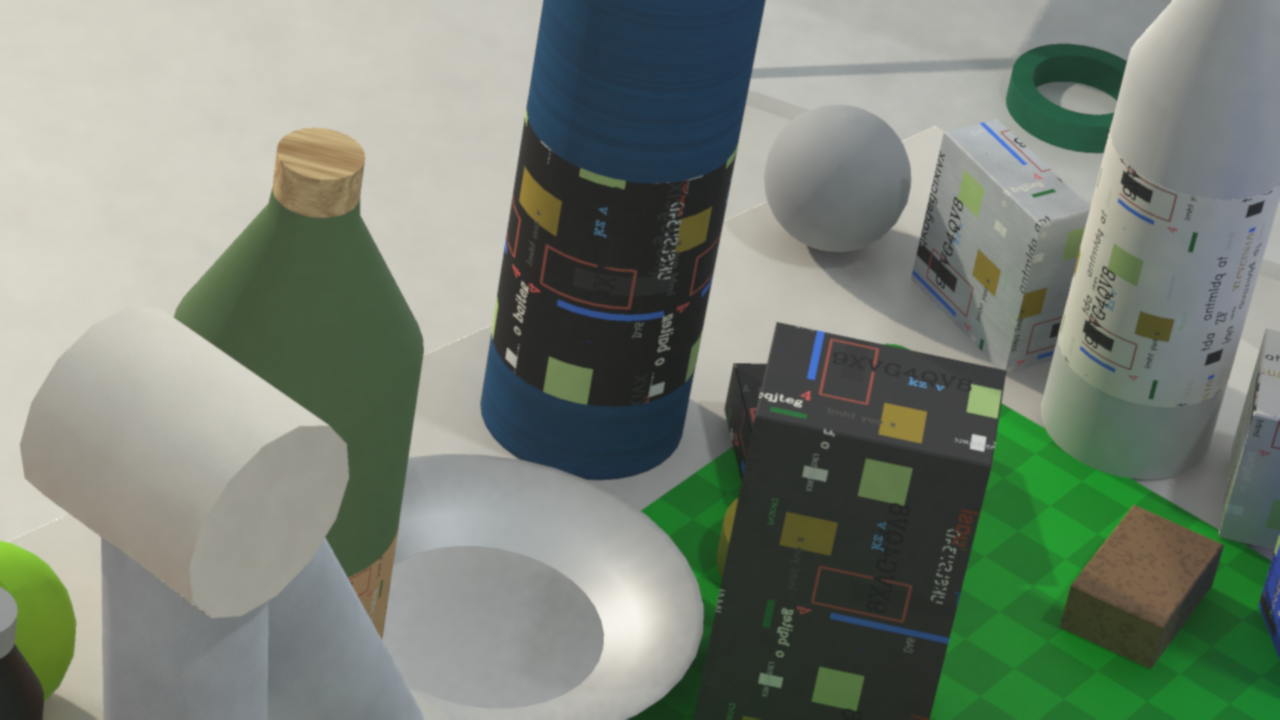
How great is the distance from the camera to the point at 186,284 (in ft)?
10.11

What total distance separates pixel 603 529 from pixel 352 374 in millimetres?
332

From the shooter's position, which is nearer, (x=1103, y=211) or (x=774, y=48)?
(x=1103, y=211)

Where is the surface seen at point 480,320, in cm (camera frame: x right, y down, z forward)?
(-10.8, -2.7, 309.8)

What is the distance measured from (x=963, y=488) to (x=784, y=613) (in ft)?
0.31

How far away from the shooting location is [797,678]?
1.78m

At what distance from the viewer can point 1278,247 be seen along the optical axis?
10.757 feet

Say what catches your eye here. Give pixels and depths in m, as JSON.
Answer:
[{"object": "box", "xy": [1141, 586], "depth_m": 1.881}]

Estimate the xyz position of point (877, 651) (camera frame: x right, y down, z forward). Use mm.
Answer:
(92, 112, 1762)

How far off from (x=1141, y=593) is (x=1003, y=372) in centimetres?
17.2

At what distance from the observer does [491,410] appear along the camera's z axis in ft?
6.35

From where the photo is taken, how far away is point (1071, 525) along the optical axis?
1945 mm

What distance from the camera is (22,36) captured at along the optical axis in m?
3.29

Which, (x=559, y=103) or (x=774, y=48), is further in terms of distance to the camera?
(x=774, y=48)

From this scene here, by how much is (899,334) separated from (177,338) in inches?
29.08

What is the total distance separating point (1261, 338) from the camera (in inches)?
126.42

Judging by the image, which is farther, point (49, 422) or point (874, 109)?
point (874, 109)

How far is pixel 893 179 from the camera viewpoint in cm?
204.5
